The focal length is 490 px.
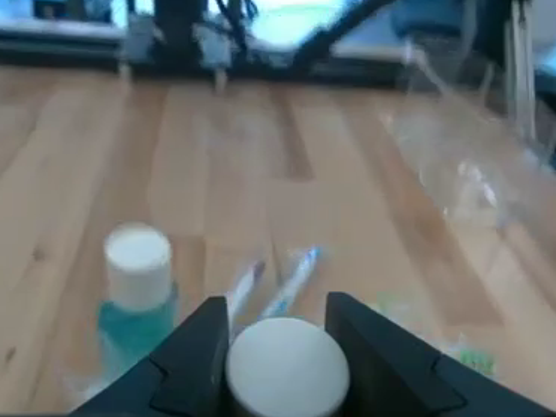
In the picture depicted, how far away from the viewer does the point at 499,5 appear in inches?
21.88

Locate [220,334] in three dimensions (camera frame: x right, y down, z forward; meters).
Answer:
(-0.010, 0.022, 0.083)

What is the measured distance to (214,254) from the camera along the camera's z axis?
1.009 feet

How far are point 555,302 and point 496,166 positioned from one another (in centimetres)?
17.8

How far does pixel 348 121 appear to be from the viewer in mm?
511

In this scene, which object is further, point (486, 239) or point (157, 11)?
point (157, 11)

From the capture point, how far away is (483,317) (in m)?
0.295

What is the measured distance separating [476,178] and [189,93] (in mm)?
298

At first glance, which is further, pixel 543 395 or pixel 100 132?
pixel 100 132

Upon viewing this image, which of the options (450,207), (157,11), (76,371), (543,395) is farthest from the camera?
(157,11)

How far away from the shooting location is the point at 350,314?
0.093m

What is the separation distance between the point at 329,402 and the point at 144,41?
54.3cm

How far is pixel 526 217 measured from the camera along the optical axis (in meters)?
0.398

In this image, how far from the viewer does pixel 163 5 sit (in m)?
0.520

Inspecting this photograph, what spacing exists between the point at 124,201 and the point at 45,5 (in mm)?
2286

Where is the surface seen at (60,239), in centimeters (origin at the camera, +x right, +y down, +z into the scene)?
(-14.0, 2.0, 29.9)

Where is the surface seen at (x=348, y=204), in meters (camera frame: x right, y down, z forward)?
(0.054, -0.003, 0.381)

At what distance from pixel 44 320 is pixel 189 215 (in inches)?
4.94

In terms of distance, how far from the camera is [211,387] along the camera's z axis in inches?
2.74

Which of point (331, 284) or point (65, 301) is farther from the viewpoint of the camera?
point (331, 284)

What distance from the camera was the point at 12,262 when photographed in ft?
0.906

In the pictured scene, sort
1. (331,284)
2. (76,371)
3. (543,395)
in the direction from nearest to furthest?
(76,371) → (543,395) → (331,284)

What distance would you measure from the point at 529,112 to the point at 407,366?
0.534m
